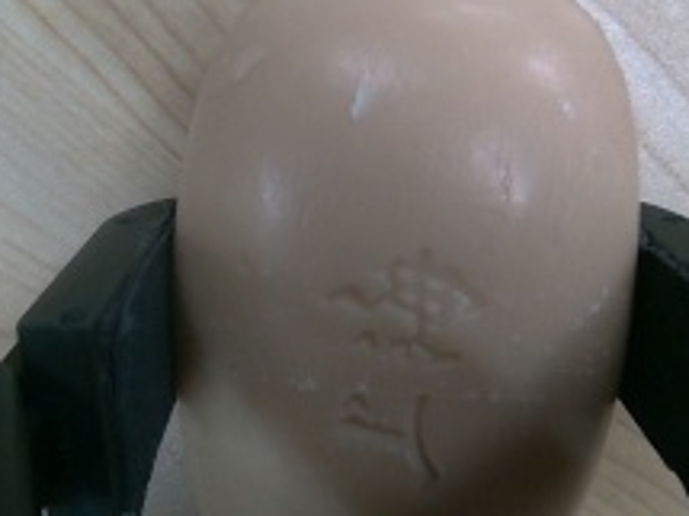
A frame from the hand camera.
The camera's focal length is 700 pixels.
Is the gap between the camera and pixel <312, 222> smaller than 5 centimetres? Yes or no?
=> No.
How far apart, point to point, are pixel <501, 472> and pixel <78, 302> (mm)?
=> 50
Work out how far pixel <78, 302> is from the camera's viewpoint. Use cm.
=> 7.0
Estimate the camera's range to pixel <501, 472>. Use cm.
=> 8.0
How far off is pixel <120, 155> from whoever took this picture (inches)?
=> 3.9
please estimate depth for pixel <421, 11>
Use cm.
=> 7.1
